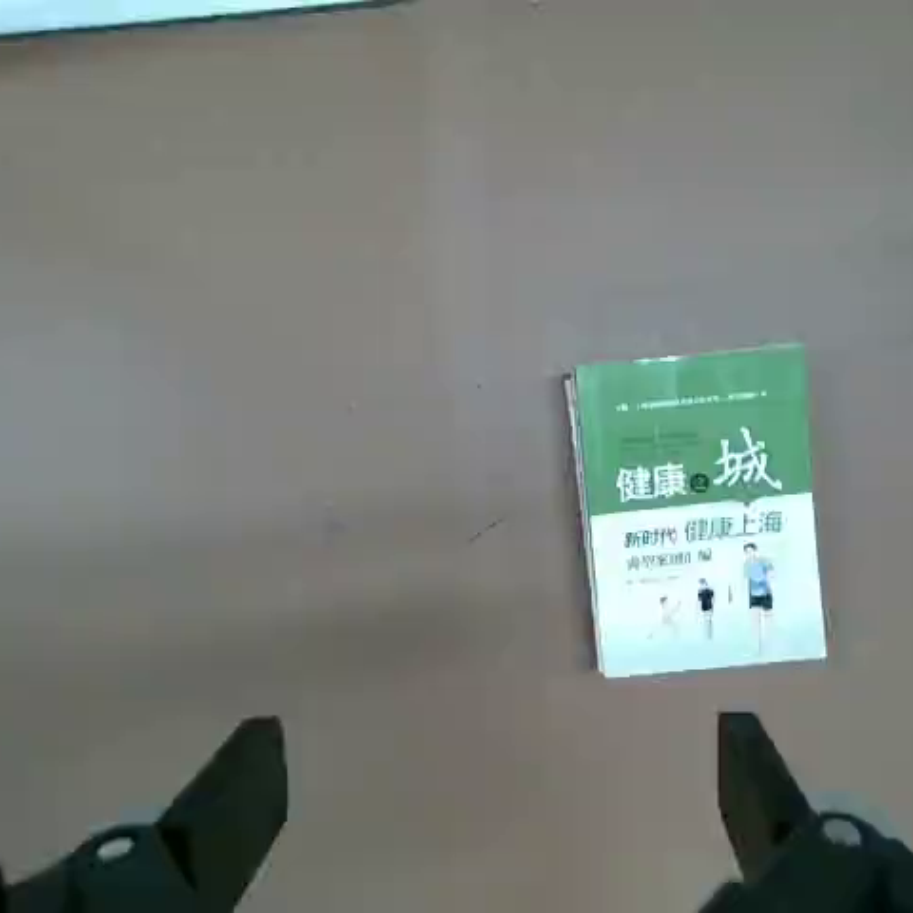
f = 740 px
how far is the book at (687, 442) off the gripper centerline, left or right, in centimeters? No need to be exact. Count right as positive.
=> +11
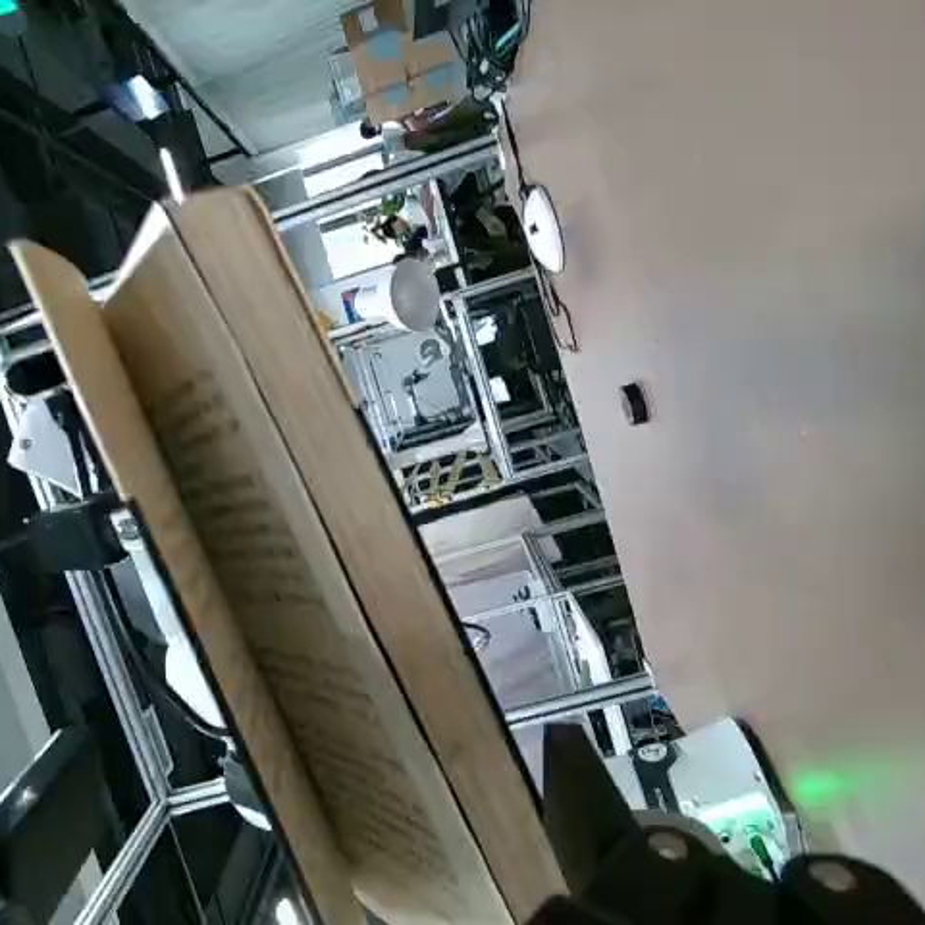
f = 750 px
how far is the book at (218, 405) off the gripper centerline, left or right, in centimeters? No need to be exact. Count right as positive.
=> -2
